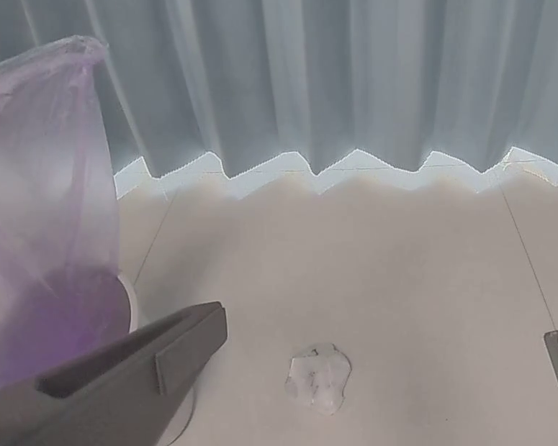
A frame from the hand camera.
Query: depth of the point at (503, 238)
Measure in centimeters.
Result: 67.0cm
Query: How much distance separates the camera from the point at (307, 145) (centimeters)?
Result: 84.4cm
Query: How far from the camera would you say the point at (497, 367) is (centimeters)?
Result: 52.6cm
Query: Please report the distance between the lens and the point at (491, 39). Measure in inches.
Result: 21.9in
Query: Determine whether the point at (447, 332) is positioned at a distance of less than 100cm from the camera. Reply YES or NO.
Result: YES
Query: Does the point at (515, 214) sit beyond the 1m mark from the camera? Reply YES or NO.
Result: NO
